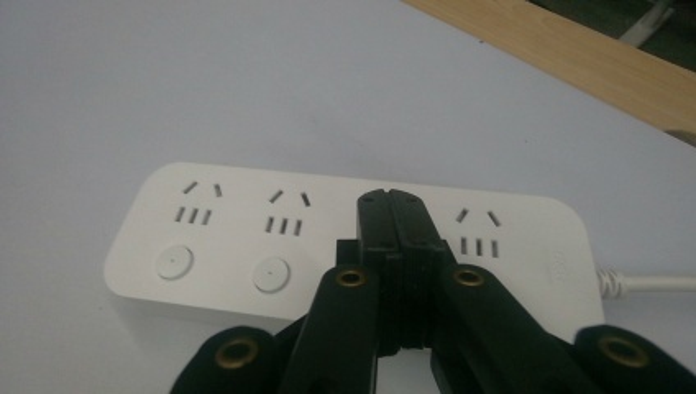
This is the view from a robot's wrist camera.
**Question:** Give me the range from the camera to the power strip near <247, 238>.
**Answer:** 15.4 cm

